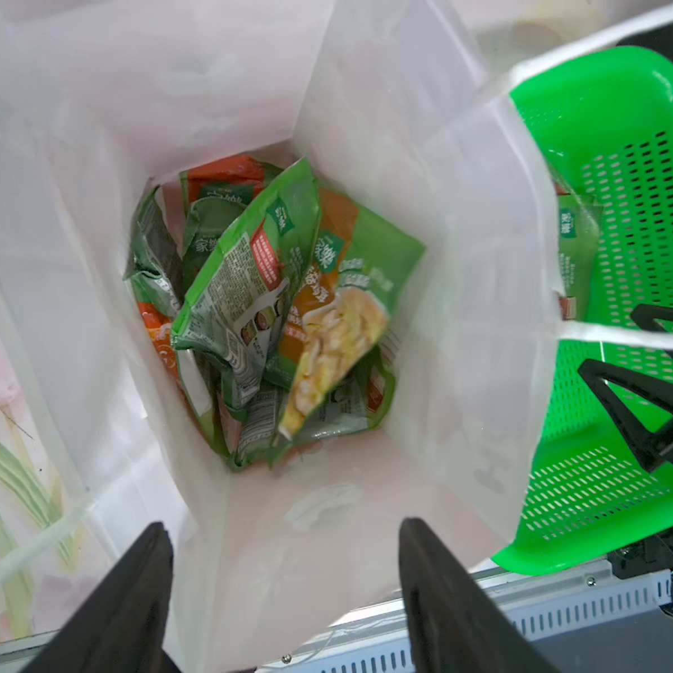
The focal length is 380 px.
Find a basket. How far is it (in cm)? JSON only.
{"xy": [608, 110], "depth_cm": 33.5}
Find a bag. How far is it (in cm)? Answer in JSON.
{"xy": [96, 106], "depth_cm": 17.1}
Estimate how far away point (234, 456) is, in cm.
26.6
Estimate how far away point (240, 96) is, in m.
0.198
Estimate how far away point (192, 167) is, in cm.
28.6
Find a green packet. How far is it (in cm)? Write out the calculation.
Location: (231, 318)
Opposite edges: (213, 364), (292, 164)
Span in pixels = √((292 - 213)² + (364 - 164)²) = 215 px
Physical span ≈ 13.3 cm
Distance from the camera = focal length × physical span / span in pixels = 380 × 13.3 / 215 = 23.5 cm
